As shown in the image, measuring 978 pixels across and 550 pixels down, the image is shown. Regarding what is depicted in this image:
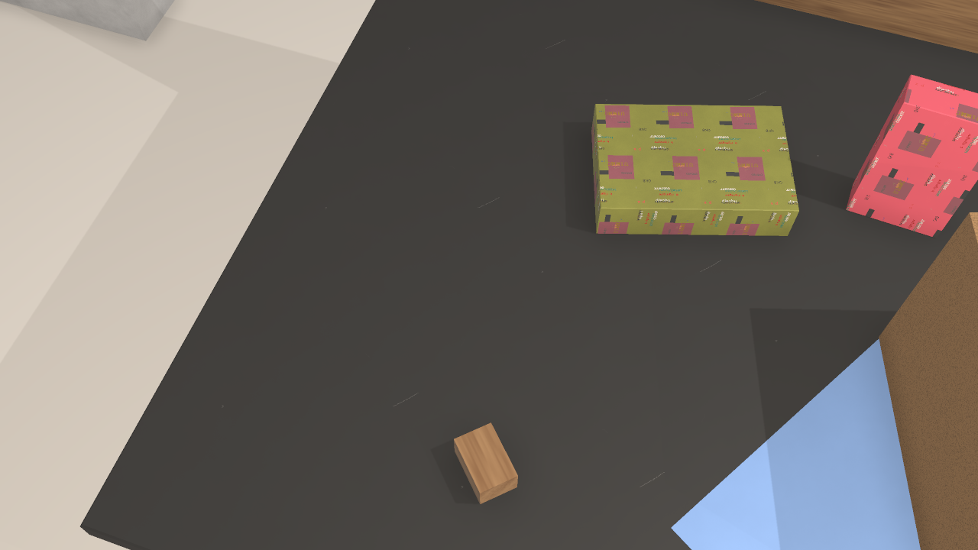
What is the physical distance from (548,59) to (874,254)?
428 mm

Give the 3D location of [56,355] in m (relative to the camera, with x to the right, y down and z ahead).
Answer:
(-0.780, 0.145, 1.814)

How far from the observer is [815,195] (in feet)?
3.578

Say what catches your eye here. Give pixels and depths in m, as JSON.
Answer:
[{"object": "box", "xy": [692, 170], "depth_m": 1.048}]

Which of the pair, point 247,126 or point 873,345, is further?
point 247,126

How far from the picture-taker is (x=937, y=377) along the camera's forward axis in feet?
2.839

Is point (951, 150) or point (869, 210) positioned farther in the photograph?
point (869, 210)

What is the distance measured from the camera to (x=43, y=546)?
1638 mm

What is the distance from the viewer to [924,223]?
105.0cm

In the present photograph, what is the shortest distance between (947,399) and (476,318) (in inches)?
17.15

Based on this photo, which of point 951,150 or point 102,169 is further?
point 102,169

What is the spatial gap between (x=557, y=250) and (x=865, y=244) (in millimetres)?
324

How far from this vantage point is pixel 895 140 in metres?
0.972

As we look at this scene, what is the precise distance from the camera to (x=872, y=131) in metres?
1.136

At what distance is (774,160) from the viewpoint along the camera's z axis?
105.4 centimetres

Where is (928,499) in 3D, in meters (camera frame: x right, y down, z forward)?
(0.384, 0.196, 0.879)

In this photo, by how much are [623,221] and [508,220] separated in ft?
0.403

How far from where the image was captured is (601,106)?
1.092 metres
